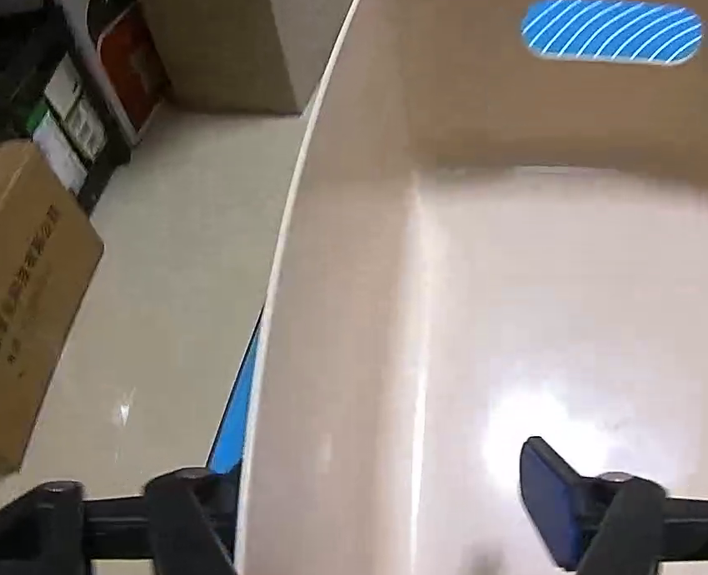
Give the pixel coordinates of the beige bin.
(575, 271)
